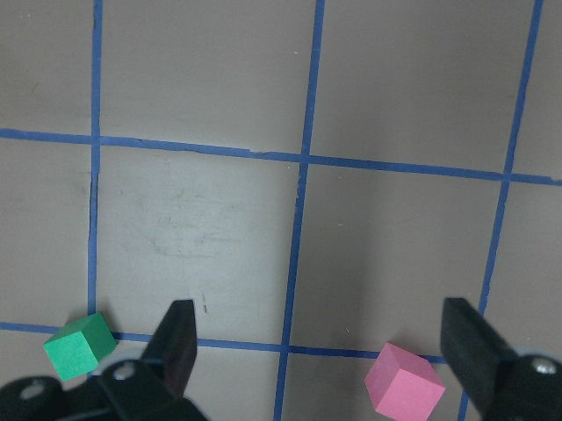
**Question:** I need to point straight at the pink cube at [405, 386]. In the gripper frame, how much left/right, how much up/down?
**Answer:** Right: 11.4 centimeters, down: 22.0 centimeters

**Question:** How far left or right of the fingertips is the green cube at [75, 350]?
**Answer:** Left: 25.1 centimeters

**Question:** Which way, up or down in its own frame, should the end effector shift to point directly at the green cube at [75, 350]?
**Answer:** Down

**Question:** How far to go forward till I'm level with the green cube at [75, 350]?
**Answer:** 25.4 centimeters

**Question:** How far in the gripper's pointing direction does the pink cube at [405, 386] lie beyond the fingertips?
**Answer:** 26.6 centimeters

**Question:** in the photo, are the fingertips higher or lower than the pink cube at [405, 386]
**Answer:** Higher

